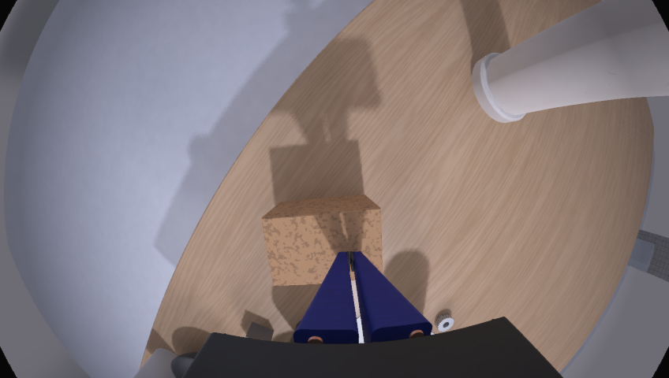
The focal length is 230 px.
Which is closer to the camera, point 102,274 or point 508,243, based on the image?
point 508,243

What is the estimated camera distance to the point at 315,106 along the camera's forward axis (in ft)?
0.73

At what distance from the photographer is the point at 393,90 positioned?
0.22m

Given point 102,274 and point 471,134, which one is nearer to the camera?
point 471,134

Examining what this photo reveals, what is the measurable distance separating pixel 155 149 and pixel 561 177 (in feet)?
4.64

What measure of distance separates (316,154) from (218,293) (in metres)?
0.21

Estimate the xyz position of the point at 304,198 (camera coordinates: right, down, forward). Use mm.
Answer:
(-31, 10, 232)

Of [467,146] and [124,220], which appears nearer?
[467,146]

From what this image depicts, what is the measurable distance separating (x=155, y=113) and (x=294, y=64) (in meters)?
0.74

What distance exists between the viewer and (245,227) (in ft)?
0.77

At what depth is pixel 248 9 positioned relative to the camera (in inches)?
32.37

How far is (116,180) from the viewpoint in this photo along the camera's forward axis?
888 millimetres

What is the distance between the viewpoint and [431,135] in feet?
0.75

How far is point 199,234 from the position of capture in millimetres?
233

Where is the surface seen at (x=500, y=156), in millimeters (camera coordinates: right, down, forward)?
(208, -41, 235)

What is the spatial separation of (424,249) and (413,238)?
0.067 ft

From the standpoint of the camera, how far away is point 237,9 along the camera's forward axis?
0.82m
